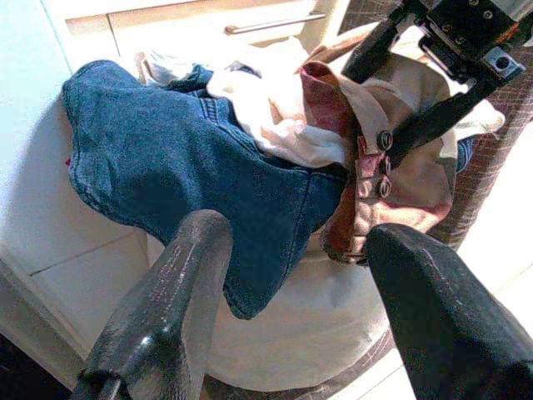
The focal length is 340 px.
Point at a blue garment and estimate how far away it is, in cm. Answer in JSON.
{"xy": [160, 154], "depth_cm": 23.0}
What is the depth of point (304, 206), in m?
0.202
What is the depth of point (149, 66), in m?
0.350
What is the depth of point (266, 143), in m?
0.229
